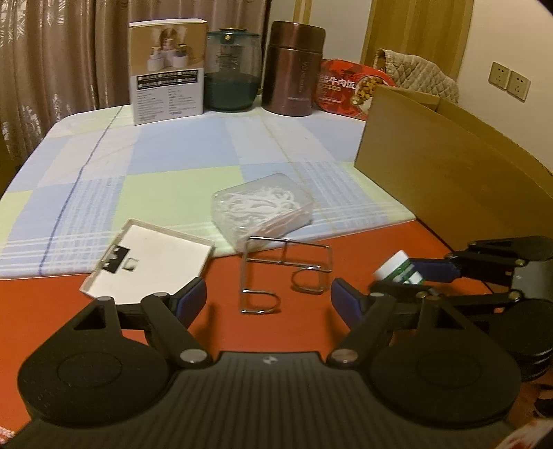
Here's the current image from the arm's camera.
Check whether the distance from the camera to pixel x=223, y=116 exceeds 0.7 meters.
no
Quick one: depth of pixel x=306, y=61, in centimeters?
I'd say 42.6 centimeters.
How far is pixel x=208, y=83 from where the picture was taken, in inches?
Looks like 16.8 inches.
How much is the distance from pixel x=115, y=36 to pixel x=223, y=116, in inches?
The distance is about 39.9 inches.
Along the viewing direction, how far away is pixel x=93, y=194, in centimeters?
Looks like 24.9 centimeters.
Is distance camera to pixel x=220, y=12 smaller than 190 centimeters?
yes
